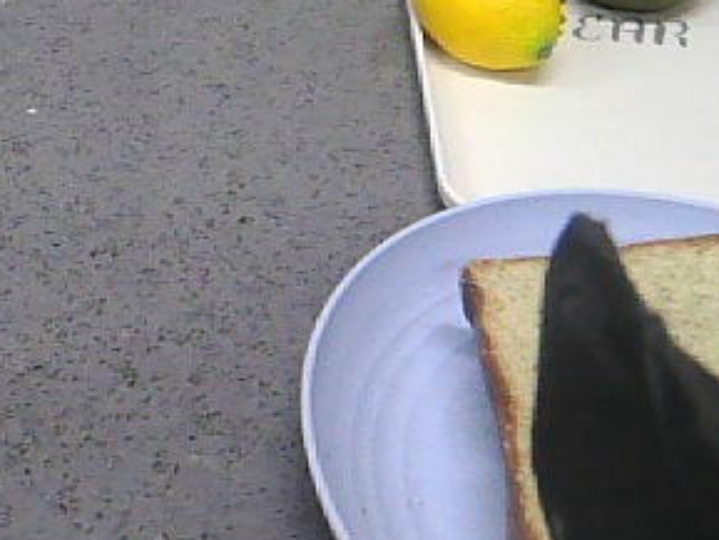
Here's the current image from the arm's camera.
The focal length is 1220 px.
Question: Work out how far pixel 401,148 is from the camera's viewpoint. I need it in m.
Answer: 0.499 meters

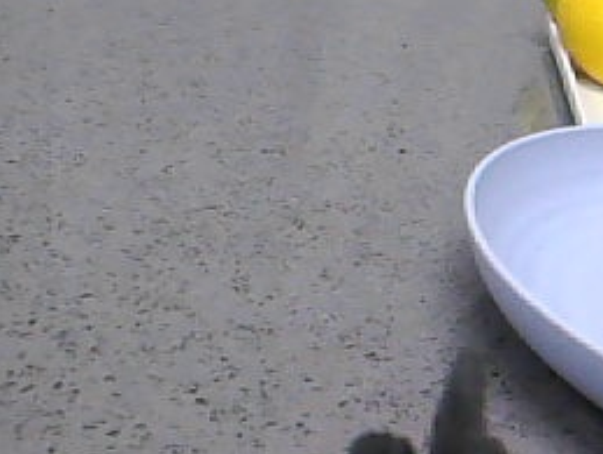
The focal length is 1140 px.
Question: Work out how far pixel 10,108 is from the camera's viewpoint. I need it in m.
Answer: 0.436 meters

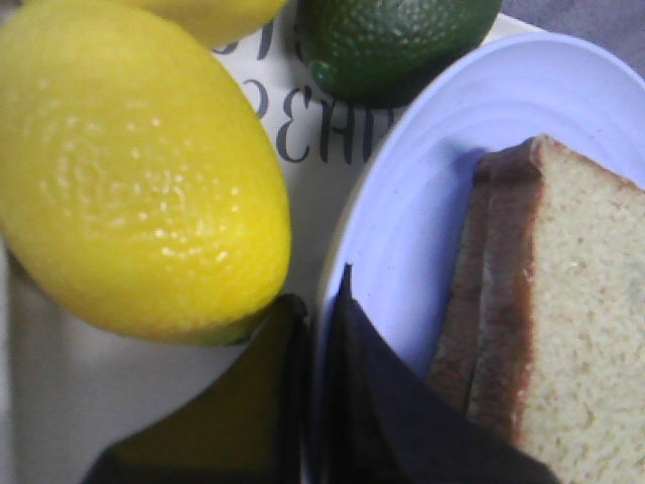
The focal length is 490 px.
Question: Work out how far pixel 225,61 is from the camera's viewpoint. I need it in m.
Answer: 0.174 meters

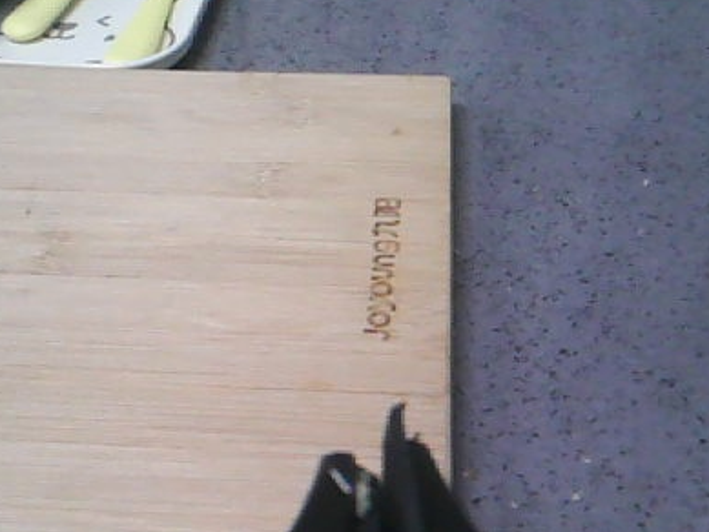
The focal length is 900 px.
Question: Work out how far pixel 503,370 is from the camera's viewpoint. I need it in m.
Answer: 0.302 meters

